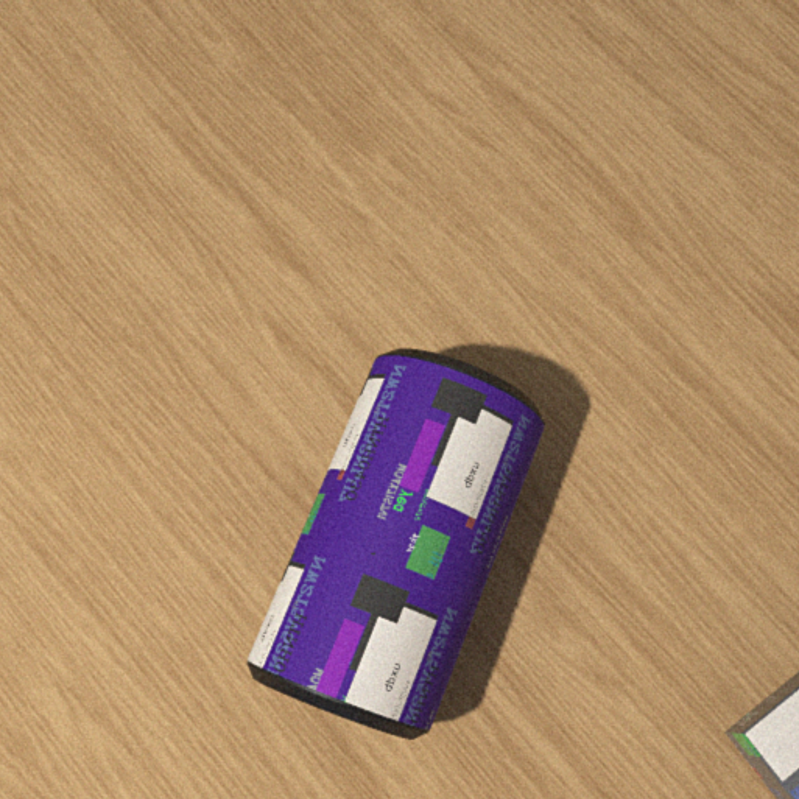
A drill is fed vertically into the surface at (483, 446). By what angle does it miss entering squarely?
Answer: about 34°
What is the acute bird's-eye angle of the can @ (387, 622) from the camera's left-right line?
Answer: about 68°
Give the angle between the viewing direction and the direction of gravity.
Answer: about 17°
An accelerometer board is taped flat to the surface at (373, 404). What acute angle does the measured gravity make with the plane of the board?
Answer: about 45°
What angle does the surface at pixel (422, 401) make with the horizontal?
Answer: about 9°
